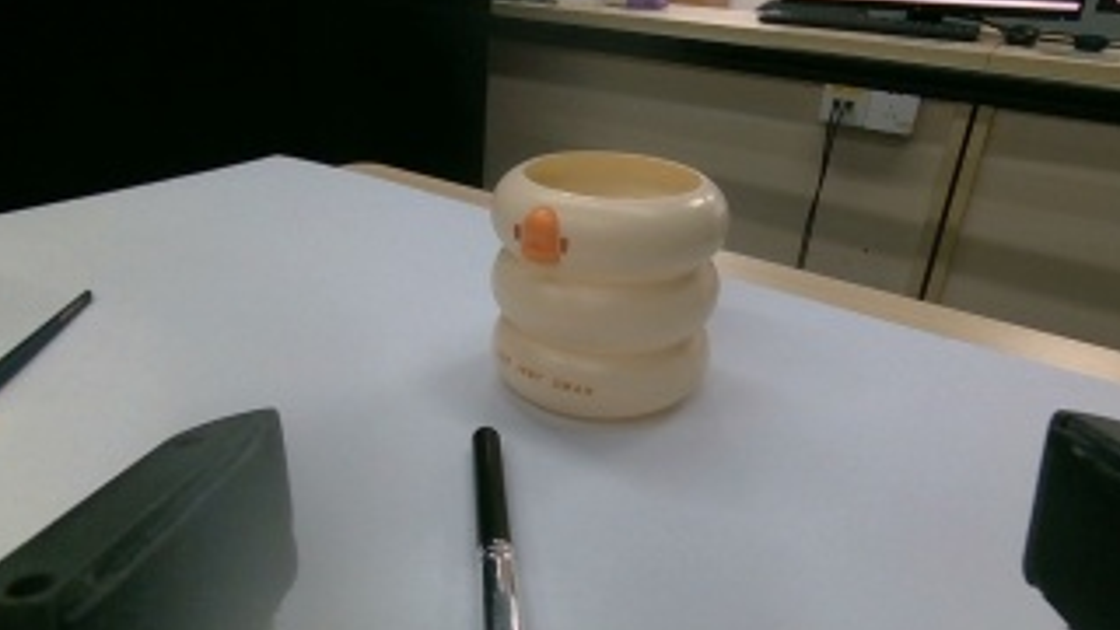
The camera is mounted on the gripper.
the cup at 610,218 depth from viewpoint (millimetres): 290
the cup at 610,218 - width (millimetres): 94
